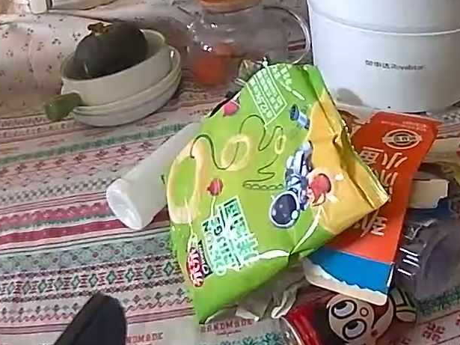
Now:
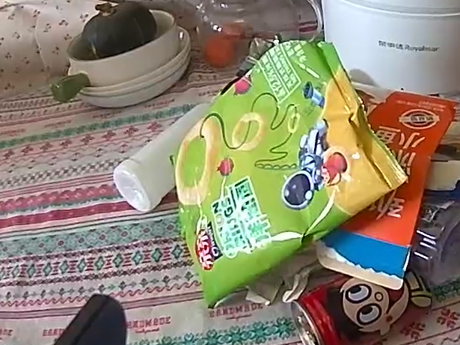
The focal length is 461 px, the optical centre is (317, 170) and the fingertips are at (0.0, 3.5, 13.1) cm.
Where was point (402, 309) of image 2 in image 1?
[386, 324]
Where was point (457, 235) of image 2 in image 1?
[440, 251]
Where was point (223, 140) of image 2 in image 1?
[212, 160]
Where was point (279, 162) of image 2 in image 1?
[266, 183]
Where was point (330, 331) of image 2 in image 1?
out of view
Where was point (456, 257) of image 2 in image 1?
[440, 273]
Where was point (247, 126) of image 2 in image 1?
[235, 147]
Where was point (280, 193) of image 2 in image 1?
[267, 213]
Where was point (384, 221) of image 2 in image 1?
[368, 239]
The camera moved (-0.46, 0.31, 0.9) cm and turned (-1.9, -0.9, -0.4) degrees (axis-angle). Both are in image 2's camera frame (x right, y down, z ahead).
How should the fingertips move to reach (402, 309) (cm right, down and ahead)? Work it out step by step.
In image 1: (386, 324)
Lens distortion: small
Without the rotation = (386, 324) rotated by (1.9, 0.9, 0.4) degrees = (392, 308)
Parallax in x = 392 - 402 = -10 px
Pixels from centre = 392 - 317 = 75 px
Depth = (focal length · move right - pixels from centre · move ahead) / parallax = (461 · (-0.46) - 75 · 0.9) / (-10) = (-212.06 - 67.5) / (-10) = -279.56 / (-10) = 28.0 cm
Right of the camera ≈ 5.4 cm
Down from the camera ≈ 8.8 cm
Offset = (right, down, depth) - fingertips = (5.4, 8.8, 28.0) - (0.0, 3.5, 13.1) = (5.4, 5.3, 14.9) cm
Between the fingers? no
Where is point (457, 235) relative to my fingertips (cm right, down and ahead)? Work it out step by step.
In image 1: (440, 251)
Lens distortion: too large to triangulate
Depth by eye ≈ 27.3 cm
Right of the camera ≈ 8.6 cm
Down from the camera ≈ 4.0 cm
Offset = (right, down, depth) - fingertips = (8.6, 4.0, 27.3) - (0.0, 3.5, 13.1) = (8.6, 0.5, 14.2) cm
Between the fingers? no
